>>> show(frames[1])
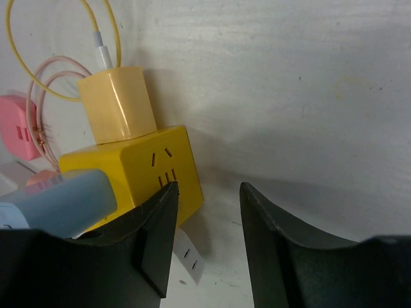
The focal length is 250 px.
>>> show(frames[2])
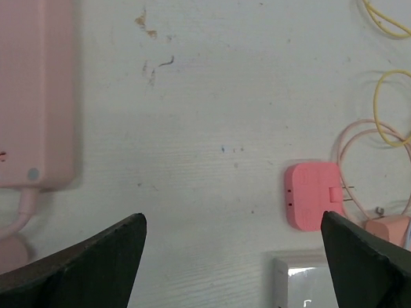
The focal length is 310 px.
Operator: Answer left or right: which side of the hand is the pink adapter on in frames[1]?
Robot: left
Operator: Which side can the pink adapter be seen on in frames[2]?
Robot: right
